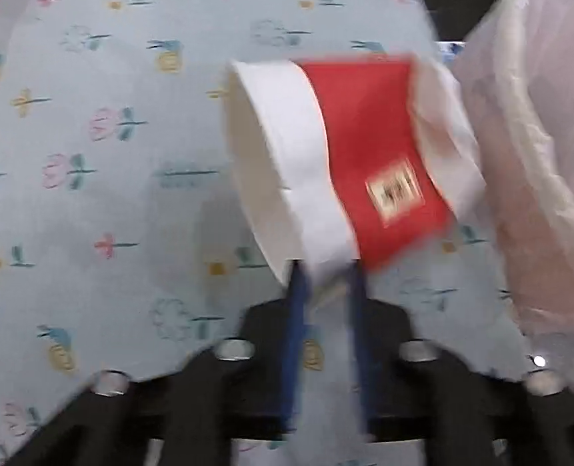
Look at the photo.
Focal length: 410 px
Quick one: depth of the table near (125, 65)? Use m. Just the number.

0.164

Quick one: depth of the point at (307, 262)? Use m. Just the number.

0.116

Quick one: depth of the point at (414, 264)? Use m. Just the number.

0.164

